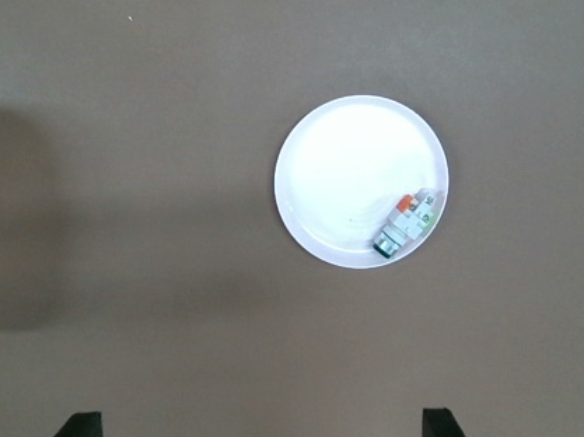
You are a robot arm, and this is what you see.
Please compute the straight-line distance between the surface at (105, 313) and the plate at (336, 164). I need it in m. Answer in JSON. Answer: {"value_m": 0.314}
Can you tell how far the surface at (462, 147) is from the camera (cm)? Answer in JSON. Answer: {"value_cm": 58.1}
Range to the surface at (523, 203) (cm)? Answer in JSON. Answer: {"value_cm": 58.9}
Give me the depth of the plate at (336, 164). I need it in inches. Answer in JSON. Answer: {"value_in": 23.1}
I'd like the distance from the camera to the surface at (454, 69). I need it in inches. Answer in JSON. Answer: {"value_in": 22.3}
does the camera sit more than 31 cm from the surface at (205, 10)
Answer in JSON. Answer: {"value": true}
